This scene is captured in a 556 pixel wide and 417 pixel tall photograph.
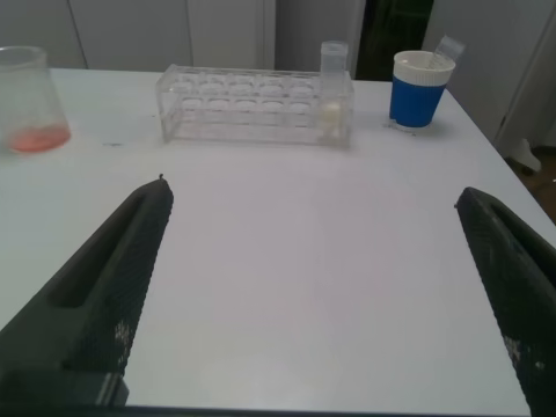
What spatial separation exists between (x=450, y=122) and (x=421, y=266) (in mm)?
307

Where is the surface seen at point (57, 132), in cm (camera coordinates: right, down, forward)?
(-27.2, -9.3, 46.5)

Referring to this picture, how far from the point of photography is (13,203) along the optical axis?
38.5cm

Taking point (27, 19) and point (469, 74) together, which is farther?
point (469, 74)

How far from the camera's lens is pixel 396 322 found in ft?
0.94

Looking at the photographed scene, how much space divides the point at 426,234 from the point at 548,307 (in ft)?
0.98

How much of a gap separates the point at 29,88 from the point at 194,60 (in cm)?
103.6

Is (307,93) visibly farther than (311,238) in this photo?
Yes

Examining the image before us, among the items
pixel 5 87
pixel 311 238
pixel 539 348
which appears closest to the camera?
pixel 539 348

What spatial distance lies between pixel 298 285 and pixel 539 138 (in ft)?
6.46

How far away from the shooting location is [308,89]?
0.49 m

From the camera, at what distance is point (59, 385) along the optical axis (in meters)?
0.06

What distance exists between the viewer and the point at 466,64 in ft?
4.78

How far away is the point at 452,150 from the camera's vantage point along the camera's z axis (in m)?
0.48

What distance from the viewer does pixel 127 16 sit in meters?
1.29

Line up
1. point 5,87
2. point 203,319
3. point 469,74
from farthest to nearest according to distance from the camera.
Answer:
point 469,74, point 5,87, point 203,319

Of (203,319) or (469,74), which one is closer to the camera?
(203,319)

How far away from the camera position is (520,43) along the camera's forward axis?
4.469 ft

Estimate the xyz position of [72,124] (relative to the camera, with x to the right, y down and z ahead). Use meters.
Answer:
(-0.281, -0.115, 0.516)

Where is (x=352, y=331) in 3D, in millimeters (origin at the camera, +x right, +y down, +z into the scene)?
(56, 93, 280)

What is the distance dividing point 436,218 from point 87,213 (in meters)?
0.35

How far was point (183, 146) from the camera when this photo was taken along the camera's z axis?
478mm

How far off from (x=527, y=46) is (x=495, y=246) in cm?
164.7
